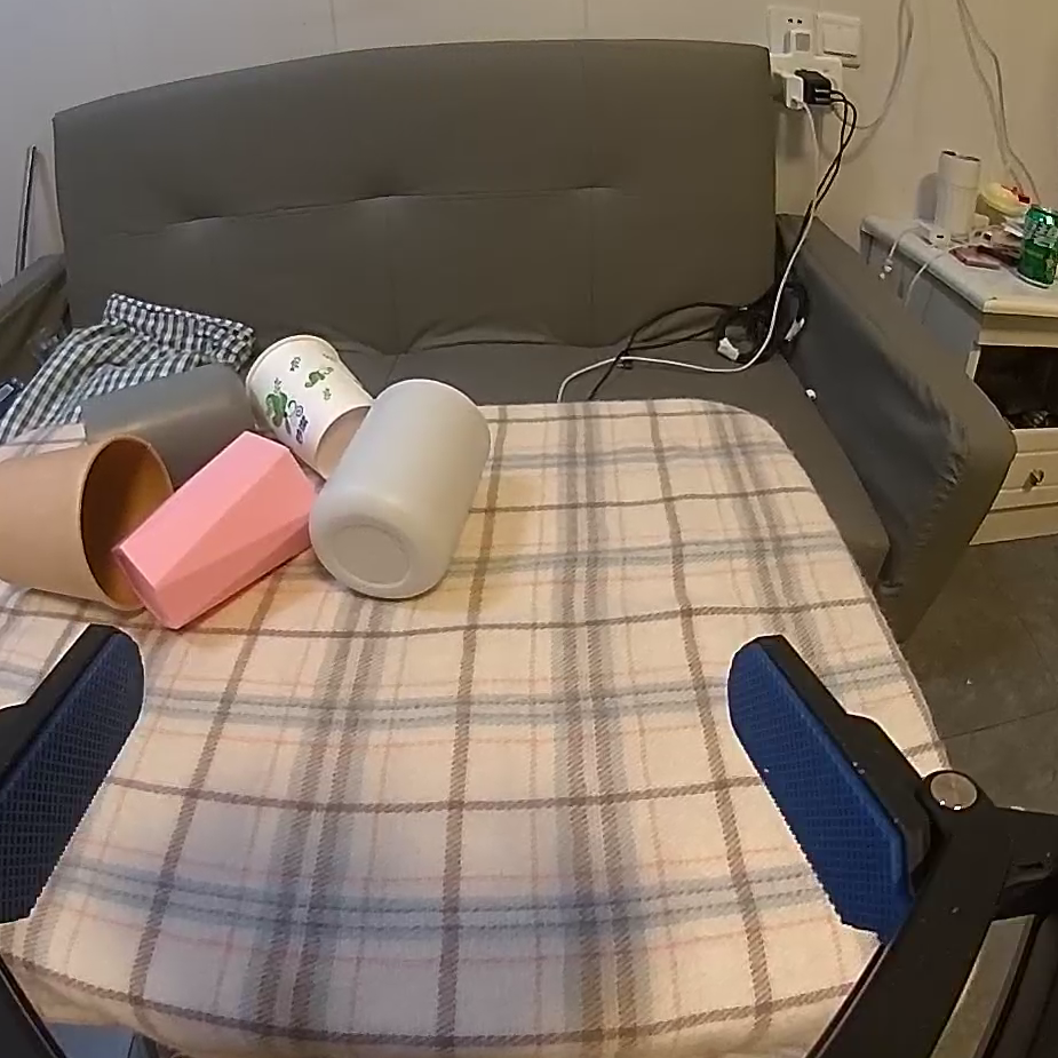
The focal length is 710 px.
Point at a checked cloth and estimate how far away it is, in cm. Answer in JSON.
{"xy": [474, 826], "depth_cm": 23.0}
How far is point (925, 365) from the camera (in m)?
0.631
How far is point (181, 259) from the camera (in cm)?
104.5
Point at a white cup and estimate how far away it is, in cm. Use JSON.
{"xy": [309, 398], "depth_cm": 40.7}
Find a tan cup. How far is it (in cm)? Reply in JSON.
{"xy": [54, 517], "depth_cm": 29.7}
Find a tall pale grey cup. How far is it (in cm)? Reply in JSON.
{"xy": [391, 507], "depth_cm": 30.6}
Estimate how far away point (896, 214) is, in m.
1.029
